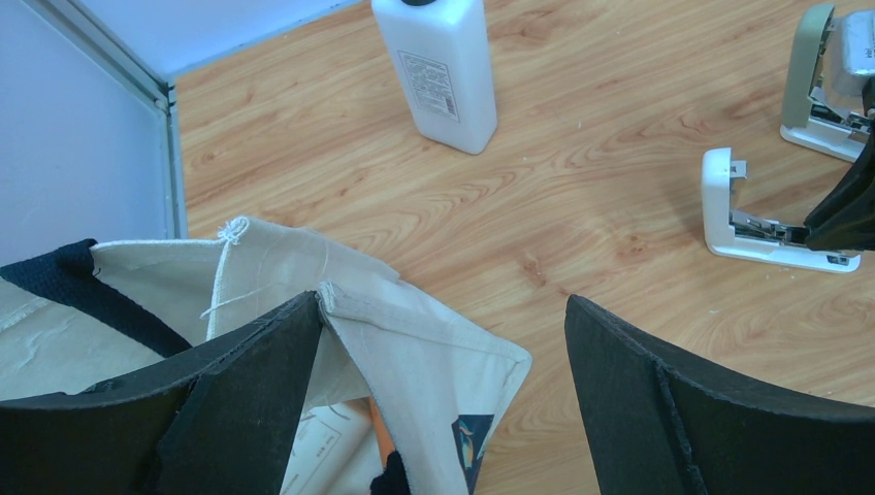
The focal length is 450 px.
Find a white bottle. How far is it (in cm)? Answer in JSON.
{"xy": [432, 30], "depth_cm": 31.3}
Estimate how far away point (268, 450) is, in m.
0.11
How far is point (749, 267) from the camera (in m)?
0.36
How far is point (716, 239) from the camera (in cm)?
35.3
